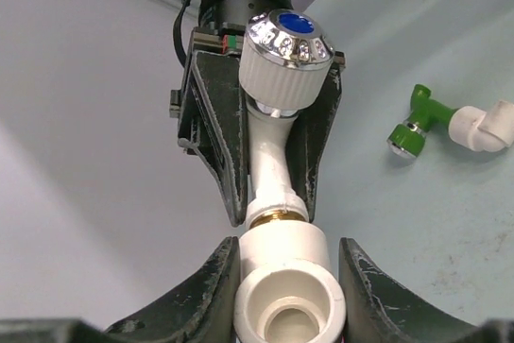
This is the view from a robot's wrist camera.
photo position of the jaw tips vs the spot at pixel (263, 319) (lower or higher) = higher
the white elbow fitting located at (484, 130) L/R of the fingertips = right
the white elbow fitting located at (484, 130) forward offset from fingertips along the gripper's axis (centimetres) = 19.6
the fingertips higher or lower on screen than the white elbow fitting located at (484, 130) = lower
